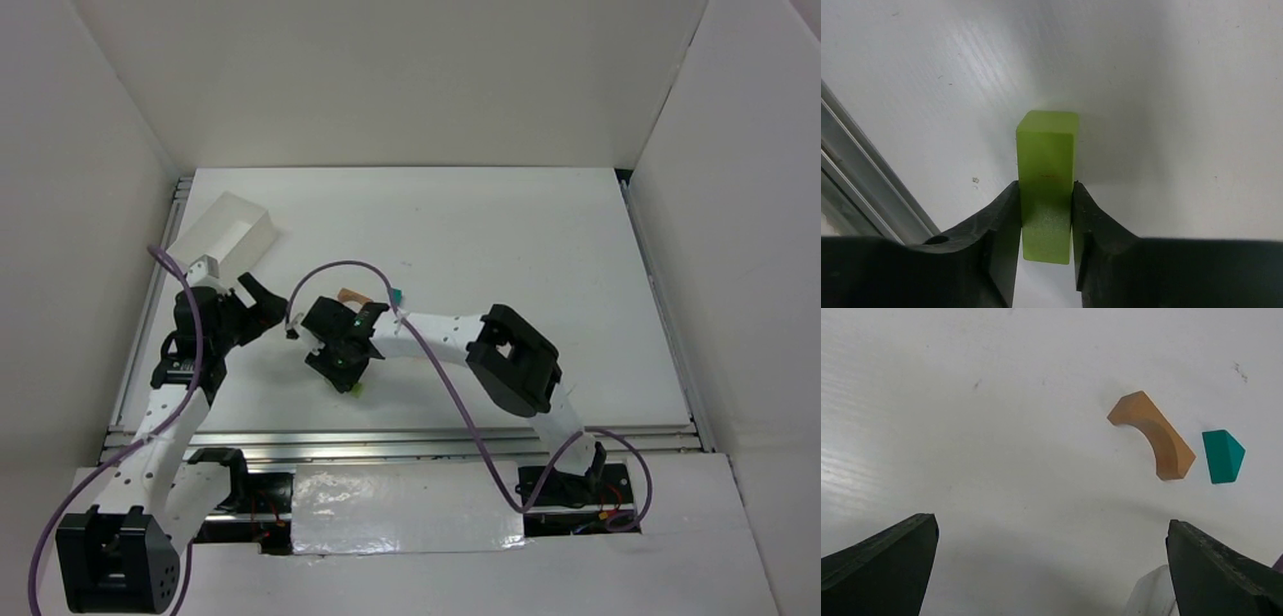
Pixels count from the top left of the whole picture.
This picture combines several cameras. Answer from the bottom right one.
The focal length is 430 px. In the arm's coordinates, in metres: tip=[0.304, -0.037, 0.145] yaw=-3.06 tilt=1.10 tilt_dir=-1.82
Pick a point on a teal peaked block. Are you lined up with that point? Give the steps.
Teal peaked block: pixel (1222, 456)
Spot straight below the gripper: (938, 528)
Error right in the picture ≈ 0.241 m
Error up in the picture ≈ 0.065 m
Picture right, in the arm's axes = (cos(yaw), sin(yaw)) = (cos(-3.06), sin(-3.06)) = (-0.997, -0.082)
Picture up, in the arm's axes = (-sin(yaw), cos(yaw)) = (0.082, -0.997)
Move = error right · picture right + error up · picture up = 0.241 · (-0.997, -0.082) + 0.065 · (0.082, -0.997) = (-0.235, -0.085) m
New position = tip + move = (0.304, -0.037) + (-0.235, -0.085) = (0.069, -0.122) m
Length of the move = √((-0.235)² + (-0.085)²) = 0.250 m
Lined up (within 0.02 m)? 0.250 ≥ 0.02, so no
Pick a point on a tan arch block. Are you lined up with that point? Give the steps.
Tan arch block: pixel (1152, 435)
Spot straight below the gripper: (938, 528)
Error right in the picture ≈ 0.167 m
Error up in the picture ≈ 0.076 m
Picture right, in the arm's axes = (cos(yaw), sin(yaw)) = (cos(-3.06), sin(-3.06)) = (-0.997, -0.082)
Picture up, in the arm's axes = (-sin(yaw), cos(yaw)) = (0.082, -0.997)
Move = error right · picture right + error up · picture up = 0.167 · (-0.997, -0.082) + 0.076 · (0.082, -0.997) = (-0.160, -0.089) m
New position = tip + move = (0.304, -0.037) + (-0.160, -0.089) = (0.144, -0.126) m
Length of the move = √((-0.160)² + (-0.089)²) = 0.183 m
Lined up (within 0.02 m)? 0.183 ≥ 0.02, so no
